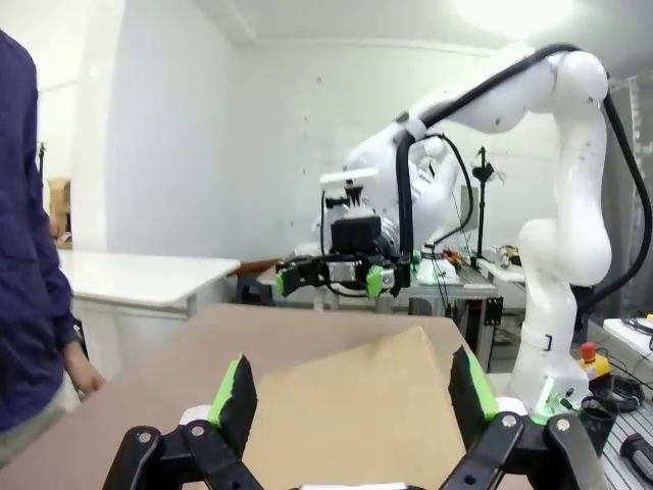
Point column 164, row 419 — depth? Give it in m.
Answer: I'd say 0.416 meters.
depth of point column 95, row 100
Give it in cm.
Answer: Estimated at 149.2 centimeters.
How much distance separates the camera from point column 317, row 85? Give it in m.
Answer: It's roughly 3.074 meters from the lens.
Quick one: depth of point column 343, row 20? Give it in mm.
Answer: Looks like 2625 millimeters.
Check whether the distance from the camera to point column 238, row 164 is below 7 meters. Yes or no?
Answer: Yes
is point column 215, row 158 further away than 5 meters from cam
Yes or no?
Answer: No
